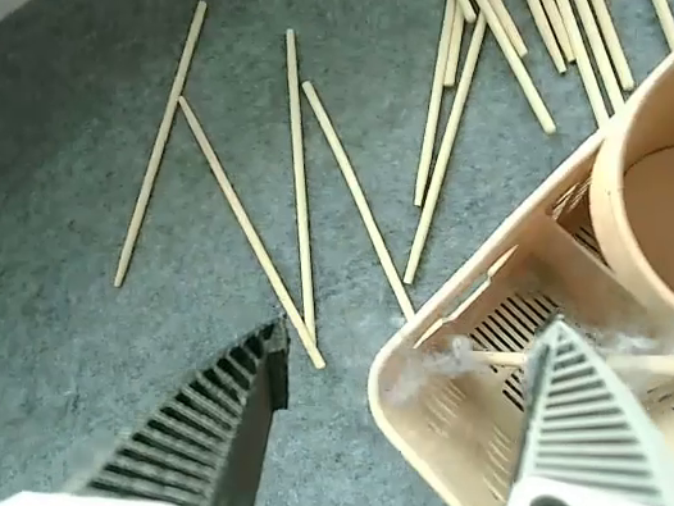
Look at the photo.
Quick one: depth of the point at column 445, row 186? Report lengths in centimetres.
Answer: Looks like 30.7 centimetres.
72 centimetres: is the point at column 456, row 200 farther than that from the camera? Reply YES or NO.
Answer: NO
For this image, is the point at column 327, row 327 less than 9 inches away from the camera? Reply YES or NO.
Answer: NO
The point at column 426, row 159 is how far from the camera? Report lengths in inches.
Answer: The camera is 11.9 inches from the point at column 426, row 159.
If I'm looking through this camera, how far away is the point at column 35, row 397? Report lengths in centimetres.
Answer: Its depth is about 34.4 centimetres.
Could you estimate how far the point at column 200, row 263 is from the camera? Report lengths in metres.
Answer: The depth is 0.330 metres.
